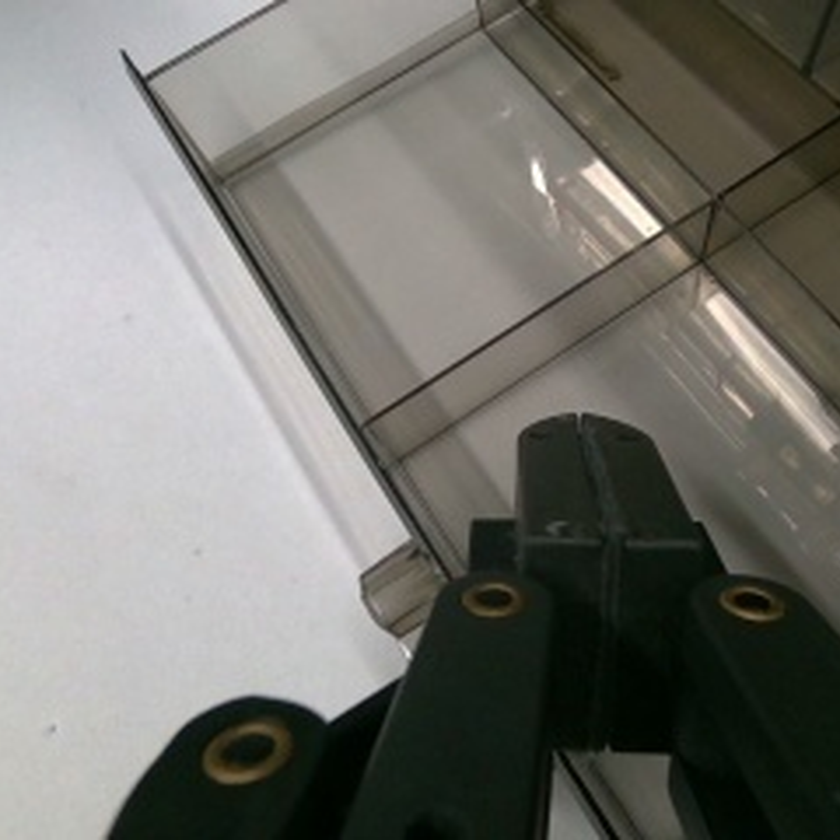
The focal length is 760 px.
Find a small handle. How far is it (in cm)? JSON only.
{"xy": [397, 586], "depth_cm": 12.2}
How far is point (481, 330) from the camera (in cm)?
13.8
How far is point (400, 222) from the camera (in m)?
0.15
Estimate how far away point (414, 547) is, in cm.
12.4
